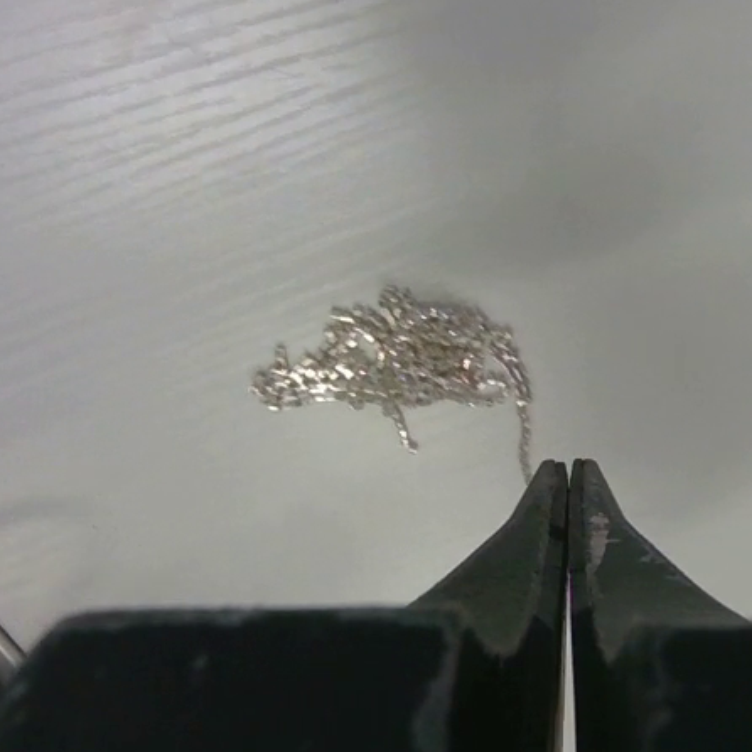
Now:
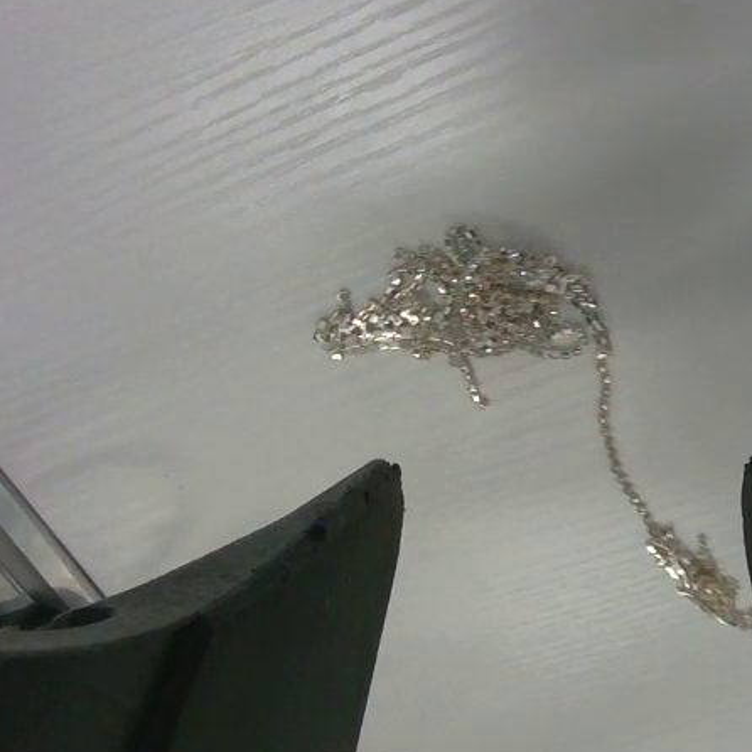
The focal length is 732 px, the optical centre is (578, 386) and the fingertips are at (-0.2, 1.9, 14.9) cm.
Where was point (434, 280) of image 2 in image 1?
[368, 338]
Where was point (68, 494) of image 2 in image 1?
out of view
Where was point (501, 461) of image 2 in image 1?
[430, 500]
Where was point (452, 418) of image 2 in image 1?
[383, 463]
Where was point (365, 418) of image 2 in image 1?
[298, 465]
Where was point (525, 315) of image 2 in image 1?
[453, 368]
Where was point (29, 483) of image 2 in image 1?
out of view
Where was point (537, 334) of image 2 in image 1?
[464, 385]
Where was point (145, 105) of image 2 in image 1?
[83, 175]
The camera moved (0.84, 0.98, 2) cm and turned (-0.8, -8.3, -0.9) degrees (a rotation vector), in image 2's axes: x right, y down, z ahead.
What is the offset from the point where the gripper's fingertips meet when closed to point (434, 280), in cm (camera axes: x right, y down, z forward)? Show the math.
Match in image 1: (368, 338)
Lens distortion: small
With the camera's turn undone = (368, 338) rotated by (0.8, 8.3, 0.9) degrees = (480, 327)
Disparity in y = 327 - 280 = 47 px
Pixels from centre = 327 - 386 = -59 px
Depth = (focal length * move down - pixels from centre * move ahead) / disparity = (732 * 0.98 - (-59) * 2) / 47 = (717.36 - (-118)) / 47 = 835.36 / 47 = 17.8 cm
Right of the camera = (x - centre x) * depth / focal length = (434 - 578) * 17.8 / 732 = -3.5 cm
Down from the camera = (y - centre y) * depth / focal length = (280 - 386) * 17.8 / 732 = -2.6 cm
From the fingertips = (right, down, depth) - fingertips = (-3.5, -2.6, 17.8) - (-0.2, 1.9, 14.9) = (-3.3, -4.5, 2.9) cm
If I closed now, would that point be between the fingertips? no
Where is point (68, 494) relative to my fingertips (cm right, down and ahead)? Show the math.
Match in image 1: out of view, so can't triangulate
Estimated depth ~ 20.3 cm
Right of the camera ~ -14.3 cm
Down from the camera ~ 3.0 cm
From the fingertips = (right, down, depth) - fingertips = (-14.3, 3.0, 20.3) - (-0.2, 1.9, 14.9) = (-14.1, 1.1, 5.4) cm
If I closed now, would that point be between the fingertips? no
